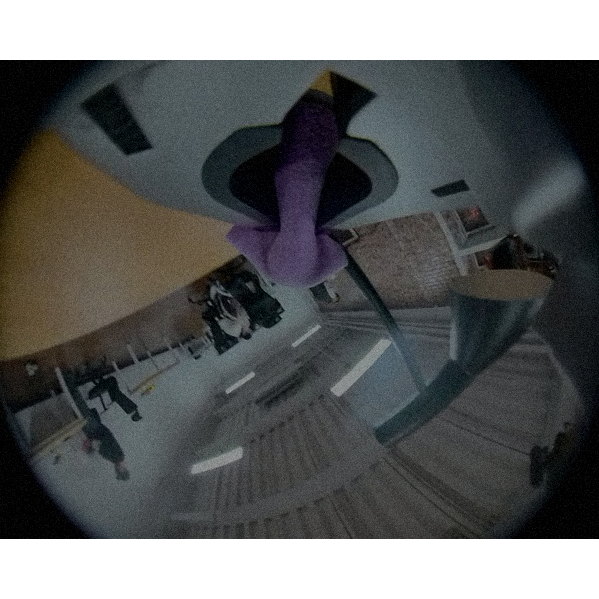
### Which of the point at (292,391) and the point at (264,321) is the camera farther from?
The point at (292,391).

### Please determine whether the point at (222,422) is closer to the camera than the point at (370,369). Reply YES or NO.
NO.

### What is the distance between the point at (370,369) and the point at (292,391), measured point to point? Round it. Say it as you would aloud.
One hundred eighty-six centimetres.

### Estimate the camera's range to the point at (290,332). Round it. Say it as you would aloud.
Four hundred sixty-four centimetres.

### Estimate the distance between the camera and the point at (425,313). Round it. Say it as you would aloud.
One hundred ninety-three centimetres.

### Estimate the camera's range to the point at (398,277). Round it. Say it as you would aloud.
Two hundred twelve centimetres.

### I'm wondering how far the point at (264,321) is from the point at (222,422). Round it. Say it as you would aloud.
Three hundred ninety centimetres.

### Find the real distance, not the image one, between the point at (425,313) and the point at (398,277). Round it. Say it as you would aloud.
Seventy-eight centimetres.

